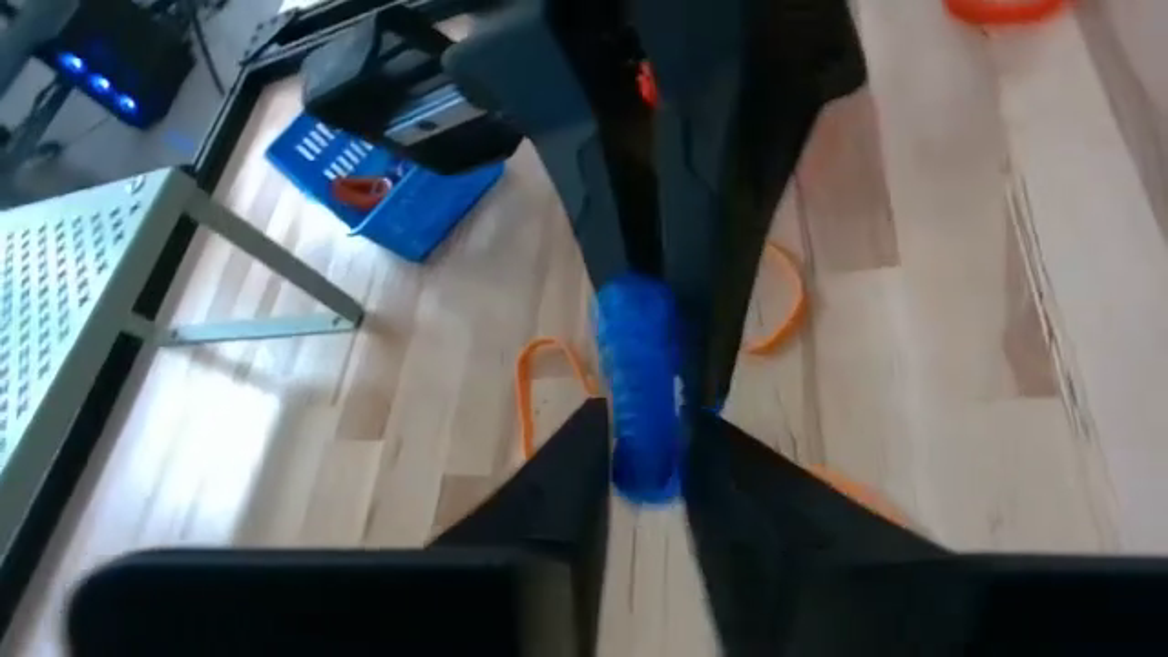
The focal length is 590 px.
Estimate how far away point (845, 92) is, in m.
0.127
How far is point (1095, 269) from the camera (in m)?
0.223
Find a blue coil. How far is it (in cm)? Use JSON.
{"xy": [634, 300], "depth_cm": 10.3}
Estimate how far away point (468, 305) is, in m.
0.348
